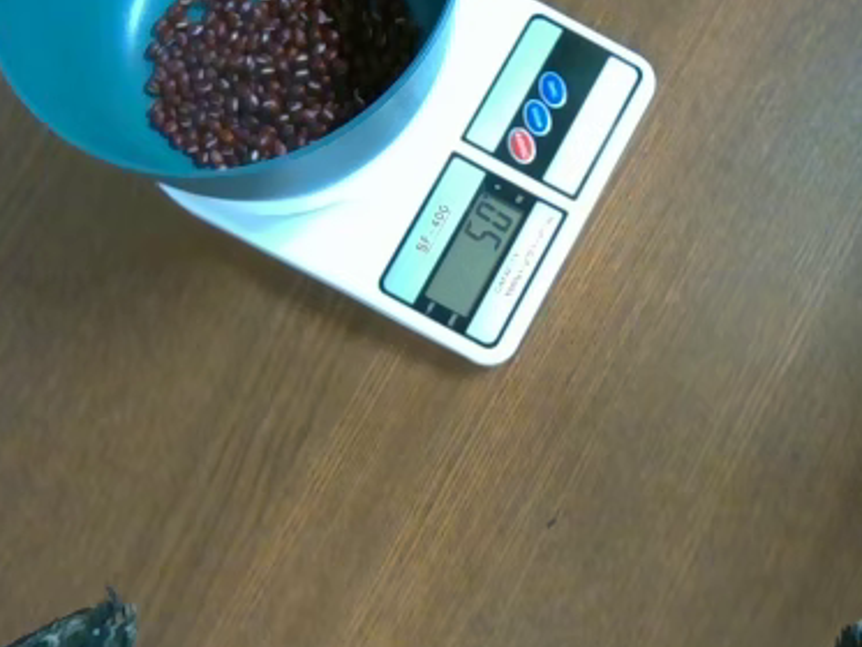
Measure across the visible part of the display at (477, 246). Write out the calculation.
Physical span ≈ 5.0 cm
Edges: (446, 306), (502, 202)
Apparent span = √((502 − 446)² + (306 − 202)²) = 118 px
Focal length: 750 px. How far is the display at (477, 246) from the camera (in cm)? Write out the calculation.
Depth = focal length × physical span ÷ apparent span = 750 × 5.0 ÷ 118 = 31.8 cm
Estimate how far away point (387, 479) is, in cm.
32.0
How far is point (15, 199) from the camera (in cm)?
35.0
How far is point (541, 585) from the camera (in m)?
0.310
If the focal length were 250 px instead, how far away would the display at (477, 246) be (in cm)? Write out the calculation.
Depth = focal length × physical span ÷ apparent span = 250 × 5.0 ÷ 118 = 10.6 cm
